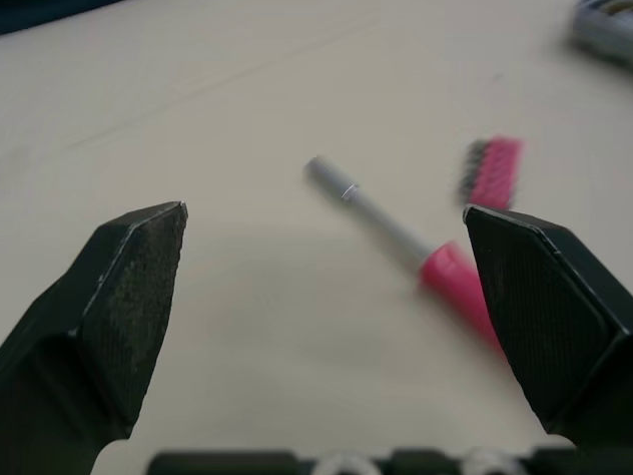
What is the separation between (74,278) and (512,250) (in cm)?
7.8

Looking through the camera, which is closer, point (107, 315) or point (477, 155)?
point (107, 315)

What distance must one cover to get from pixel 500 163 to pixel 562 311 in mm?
201

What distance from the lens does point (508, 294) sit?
0.257 feet

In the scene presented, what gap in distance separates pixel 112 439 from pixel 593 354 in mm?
79

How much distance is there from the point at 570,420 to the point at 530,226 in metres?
0.033

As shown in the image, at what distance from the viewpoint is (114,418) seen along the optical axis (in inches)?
2.55

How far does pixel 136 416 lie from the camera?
0.227 feet

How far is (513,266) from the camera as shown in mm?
76

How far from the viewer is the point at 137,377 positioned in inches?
2.73

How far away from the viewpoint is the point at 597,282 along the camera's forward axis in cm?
6.0

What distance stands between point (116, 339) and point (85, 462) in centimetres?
2.0

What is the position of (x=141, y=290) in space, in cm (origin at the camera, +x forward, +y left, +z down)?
(7.1, 3.2, 0.9)

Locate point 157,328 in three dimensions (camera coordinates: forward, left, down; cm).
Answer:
(7.8, 3.2, 1.8)

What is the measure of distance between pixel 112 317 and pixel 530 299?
0.071m

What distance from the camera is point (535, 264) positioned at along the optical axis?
0.227ft

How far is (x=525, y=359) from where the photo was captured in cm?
7.3

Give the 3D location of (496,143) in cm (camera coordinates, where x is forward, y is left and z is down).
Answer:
(25.8, -11.9, -6.2)

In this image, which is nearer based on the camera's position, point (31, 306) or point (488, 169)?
point (31, 306)

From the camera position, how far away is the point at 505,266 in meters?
0.079
